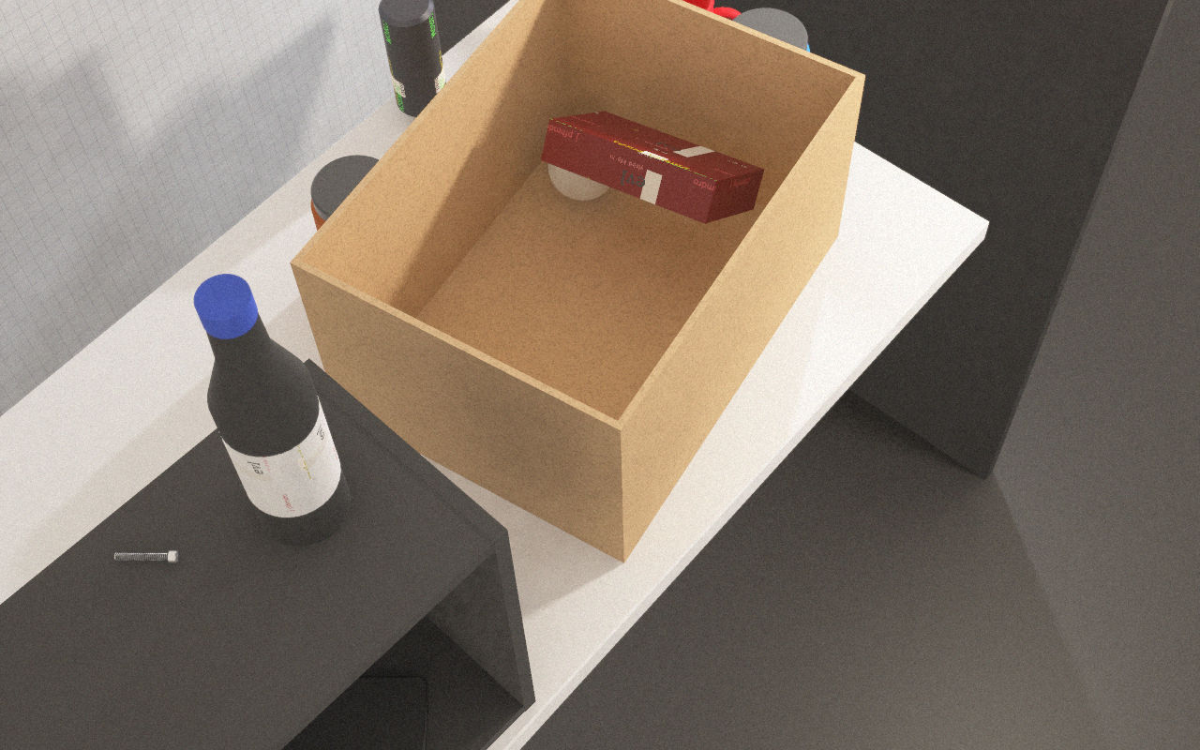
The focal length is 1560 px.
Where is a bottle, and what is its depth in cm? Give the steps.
Position in the image: (270, 419)
Edges: (219, 430), (314, 387)
Span in the image = √((314 - 219)² + (430 - 387)²) = 104 px
Actual span ≈ 5.8 cm
Depth = focal length · actual span / span in the image = 1560 · 5.8 / 104 = 87.0 cm
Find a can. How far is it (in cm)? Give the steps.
Position in the image: (412, 52)
Edges: (388, 60), (441, 51)
Span in the image = √((441 - 388)² + (60 - 51)²) = 54 px
Actual span ≈ 5.2 cm
Depth = focal length · actual span / span in the image = 1560 · 5.2 / 54 = 150.2 cm
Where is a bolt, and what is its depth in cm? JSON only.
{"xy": [168, 557], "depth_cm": 98.0}
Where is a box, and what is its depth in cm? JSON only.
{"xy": [652, 165], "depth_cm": 133.3}
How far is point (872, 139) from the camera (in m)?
1.977
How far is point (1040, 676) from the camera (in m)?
2.172
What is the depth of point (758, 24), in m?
1.464
